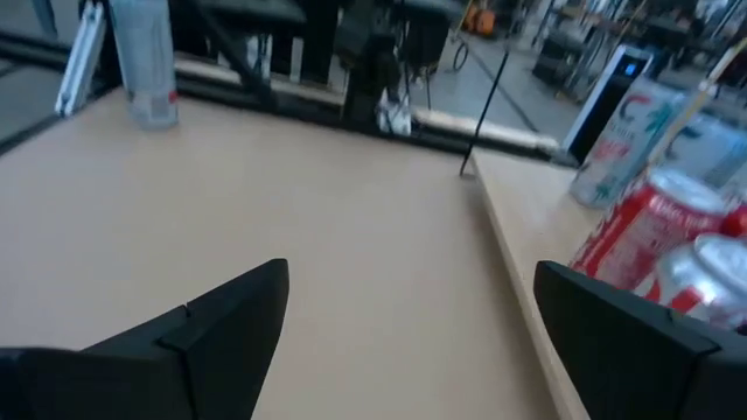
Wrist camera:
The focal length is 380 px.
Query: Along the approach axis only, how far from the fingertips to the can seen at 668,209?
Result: 5.7 inches.
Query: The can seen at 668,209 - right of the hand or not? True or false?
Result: True.
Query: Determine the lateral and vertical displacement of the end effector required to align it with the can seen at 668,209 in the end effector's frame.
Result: Right by 7.4 inches, down by 1.3 inches.
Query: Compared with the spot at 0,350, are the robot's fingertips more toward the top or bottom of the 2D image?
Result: Top.
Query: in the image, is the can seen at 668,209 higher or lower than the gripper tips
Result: Higher.
